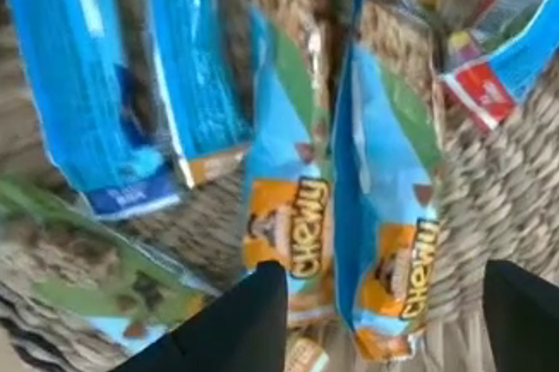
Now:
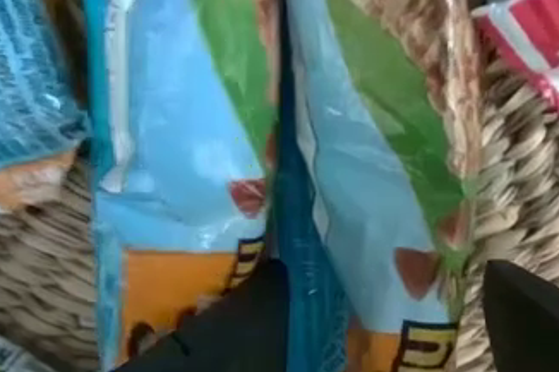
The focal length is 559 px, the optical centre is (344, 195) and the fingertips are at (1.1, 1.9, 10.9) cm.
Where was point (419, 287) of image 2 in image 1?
[424, 202]
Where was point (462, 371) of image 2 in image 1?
[440, 282]
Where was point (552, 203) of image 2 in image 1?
[487, 181]
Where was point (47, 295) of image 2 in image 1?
[202, 239]
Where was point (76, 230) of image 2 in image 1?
[223, 200]
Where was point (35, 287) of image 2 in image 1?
[195, 234]
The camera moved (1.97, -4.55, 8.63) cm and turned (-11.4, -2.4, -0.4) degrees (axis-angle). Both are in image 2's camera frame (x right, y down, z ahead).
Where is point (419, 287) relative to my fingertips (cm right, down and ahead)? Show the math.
In image 1: (424, 202)
Lens distortion: small
With the camera's turn undone = (424, 202) rotated by (11.4, 2.4, 0.4) degrees = (450, 90)
Shift in y = 90 - 287 = -197 px
Pixels from centre = 90 - 195 = -105 px
Depth = (focal length * move down - pixels from centre * move ahead) / shift = (559 * (-4.55) - (-105) * 8.63) / (-197) = (-2543.45 - (-906.15)) / (-197) = -1637.3 / (-197) = 8.3 cm
Right of the camera = (x - centre x) * depth / focal length = (419 - 344) * 8.3 / 559 = 1.1 cm
Down from the camera = (y - centre y) * depth / focal length = (287 - 195) * 8.3 / 559 = 1.4 cm
Offset = (right, down, depth) - fingertips = (1.1, 1.4, 8.3) - (1.1, 1.9, 10.9) = (0.0, -0.5, -2.6) cm
Between the fingers? maybe
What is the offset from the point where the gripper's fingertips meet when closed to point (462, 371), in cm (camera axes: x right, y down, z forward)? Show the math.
In image 1: (440, 282)
Lens distortion: small
With the camera's turn undone = (440, 282) rotated by (11.4, 2.4, 0.4) degrees = (463, 171)
Shift in y = 171 - 371 = -200 px
Pixels from centre = 171 - 195 = -24 px
Depth = (focal length * move down - pixels from centre * move ahead) / shift = (559 * (-4.55) - (-24) * 8.63) / (-200) = (-2543.45 - (-207.12)) / (-200) = -2336.33 / (-200) = 11.7 cm
Right of the camera = (x - centre x) * depth / focal length = (462 - 344) * 11.7 / 559 = 2.5 cm
Down from the camera = (y - centre y) * depth / focal length = (371 - 195) * 11.7 / 559 = 3.7 cm
Offset = (right, down, depth) - fingertips = (2.5, 3.7, 11.7) - (1.1, 1.9, 10.9) = (1.4, 1.8, 0.8) cm
Between the fingers? no
